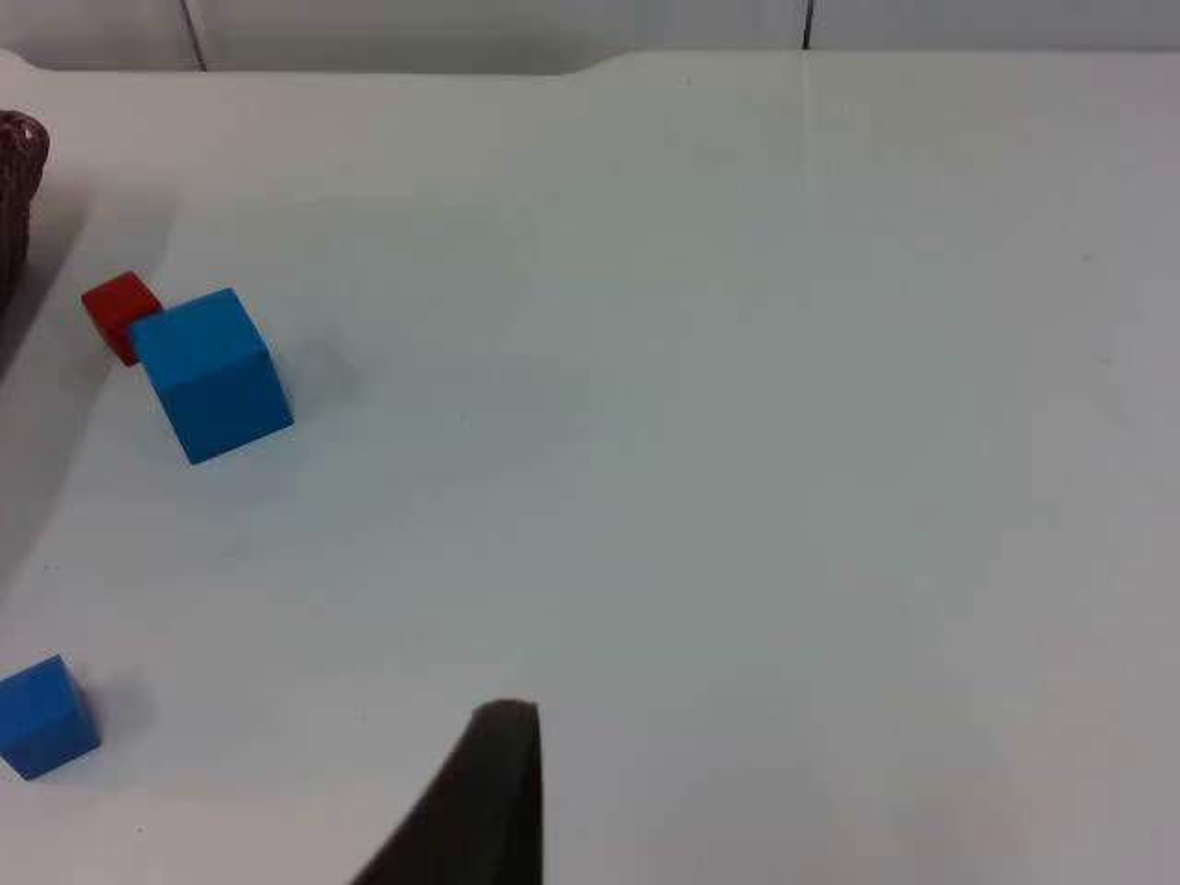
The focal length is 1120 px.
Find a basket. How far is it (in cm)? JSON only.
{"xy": [34, 142], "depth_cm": 56.1}
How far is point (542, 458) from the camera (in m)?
0.509
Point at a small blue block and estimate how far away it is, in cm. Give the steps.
Position in the image: (203, 351)
Endpoints: (182, 304), (242, 445)
Size in pixels = sqrt((242 - 182)**2 + (445 - 304)**2) = 153 px
Real size ~ 6.8 cm
Depth = focal length * real size / size in pixels = 1120 * 6.8 / 153 = 49.8 cm
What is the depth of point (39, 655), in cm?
45.1
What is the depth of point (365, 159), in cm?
66.6
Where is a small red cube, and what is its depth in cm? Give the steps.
Position in the image: (117, 303)
Endpoints: (102, 333), (158, 301)
Size in pixels = sqrt((158 - 102)**2 + (333 - 301)**2) = 64 px
Real size ~ 3.0 cm
Depth = focal length * real size / size in pixels = 1120 * 3.0 / 64 = 52.5 cm
